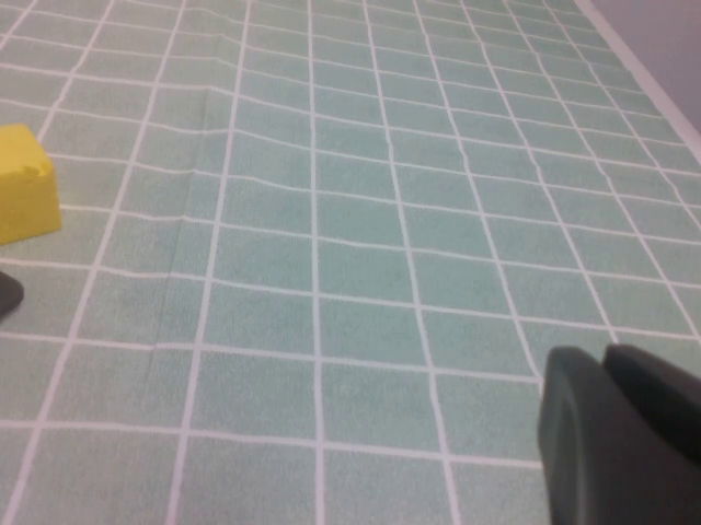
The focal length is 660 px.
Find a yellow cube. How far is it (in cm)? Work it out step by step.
Location: (23, 196)
Endpoints: (30, 131), (30, 237)
Size in the image = 237 − 131 = 106 px
Actual size ≈ 4.9 cm
Distance from the camera = focal length × actual size / size in the image = 660 × 4.9 / 106 = 30.5 cm
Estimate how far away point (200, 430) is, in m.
0.255
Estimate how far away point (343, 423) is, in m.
0.271
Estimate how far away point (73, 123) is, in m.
0.386
